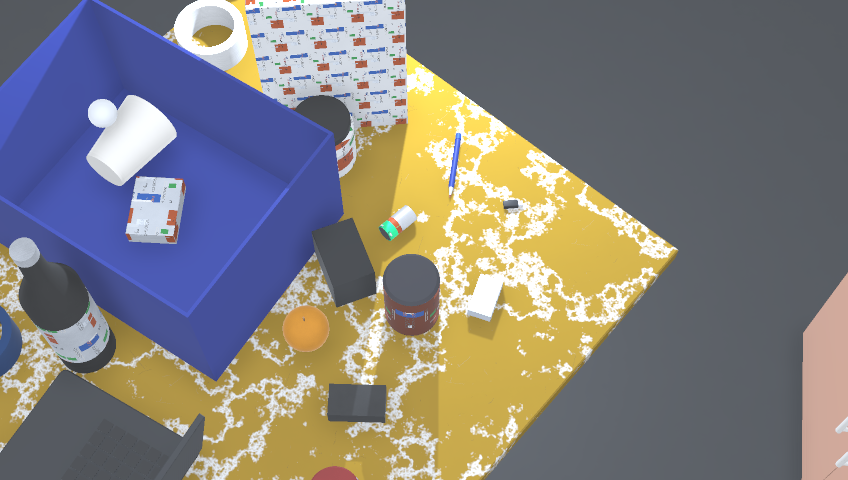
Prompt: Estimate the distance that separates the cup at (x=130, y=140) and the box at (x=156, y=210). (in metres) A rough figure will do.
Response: 0.1

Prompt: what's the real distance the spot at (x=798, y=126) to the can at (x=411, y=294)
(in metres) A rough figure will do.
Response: 1.5

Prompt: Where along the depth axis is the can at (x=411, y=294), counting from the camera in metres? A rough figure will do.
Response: 1.6

